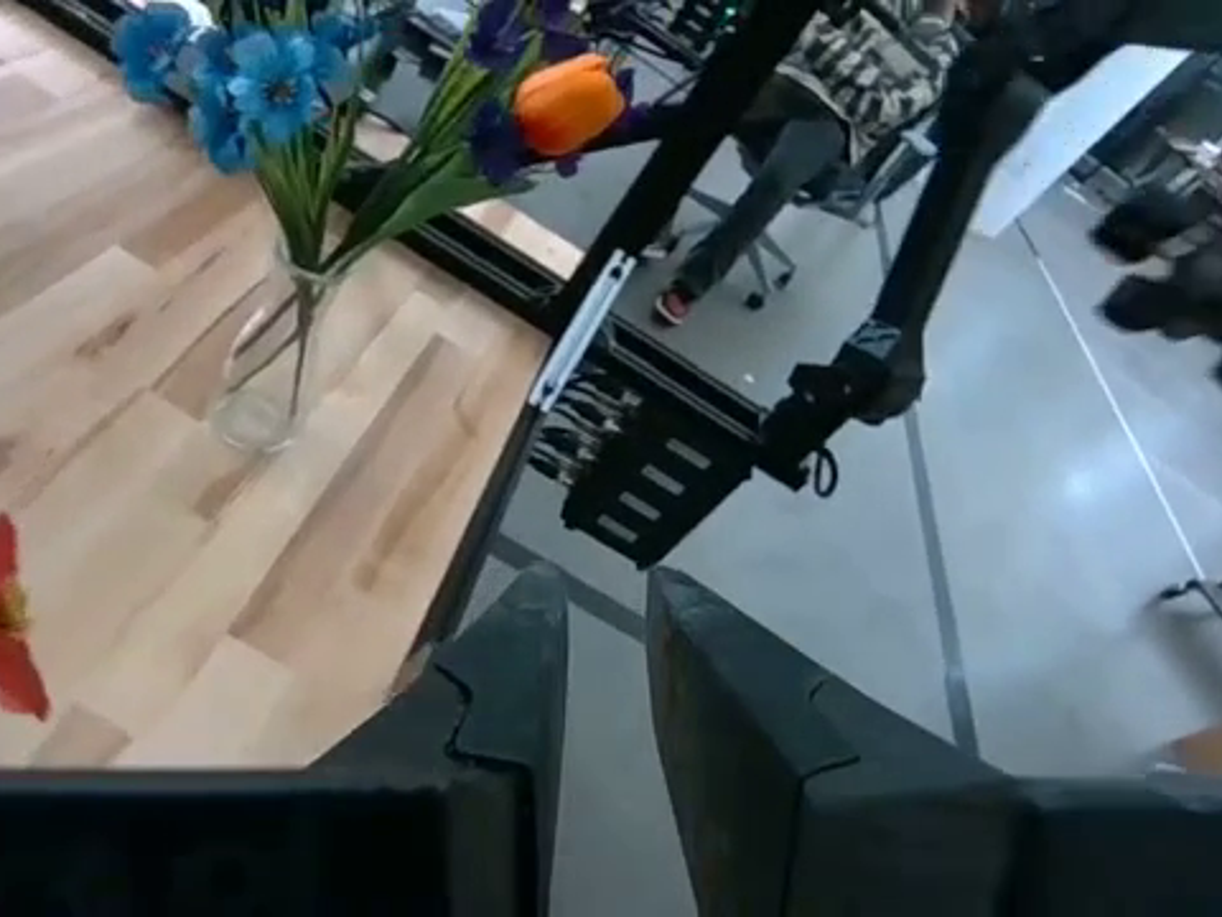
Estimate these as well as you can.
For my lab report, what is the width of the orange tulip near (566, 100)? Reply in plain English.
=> Measured across, the orange tulip near (566, 100) comes to 4.4 cm.
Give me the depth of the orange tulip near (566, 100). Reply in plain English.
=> In camera coordinates, the orange tulip near (566, 100) has a depth of 34.9 cm.
